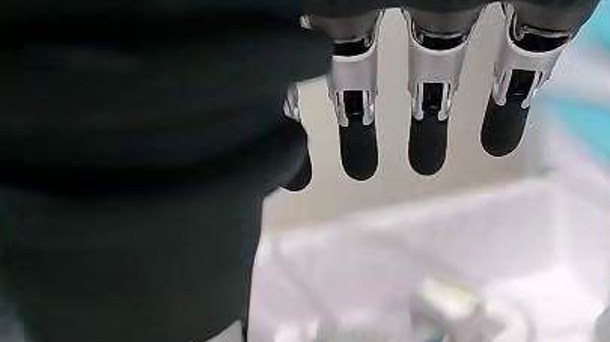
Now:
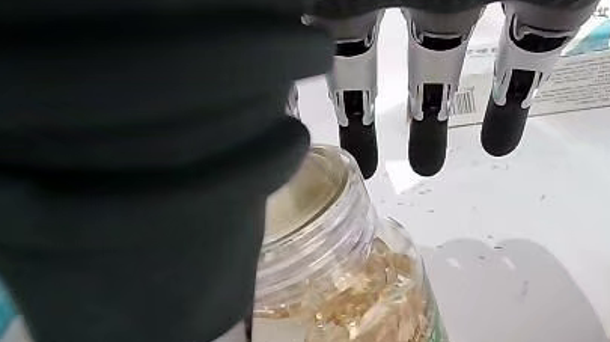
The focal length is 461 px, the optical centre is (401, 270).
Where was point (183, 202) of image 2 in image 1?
on the gripper
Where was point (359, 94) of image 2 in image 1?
on the gripper
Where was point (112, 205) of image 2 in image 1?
on the gripper
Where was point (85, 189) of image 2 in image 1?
on the gripper
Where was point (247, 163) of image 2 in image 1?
on the gripper
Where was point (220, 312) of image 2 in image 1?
on the gripper
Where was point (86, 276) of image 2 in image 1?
on the gripper
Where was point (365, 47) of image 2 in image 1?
on the gripper
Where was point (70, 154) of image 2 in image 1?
on the gripper
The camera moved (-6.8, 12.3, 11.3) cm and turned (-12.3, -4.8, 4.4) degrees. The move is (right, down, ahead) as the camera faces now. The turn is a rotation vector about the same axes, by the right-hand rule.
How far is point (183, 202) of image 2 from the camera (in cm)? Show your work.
In image 1: it moves with the camera, so can't triangulate
Depth by eye: about 4.8 cm
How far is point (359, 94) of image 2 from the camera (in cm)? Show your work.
In image 1: it moves with the camera, so can't triangulate
Depth by eye: about 13.5 cm
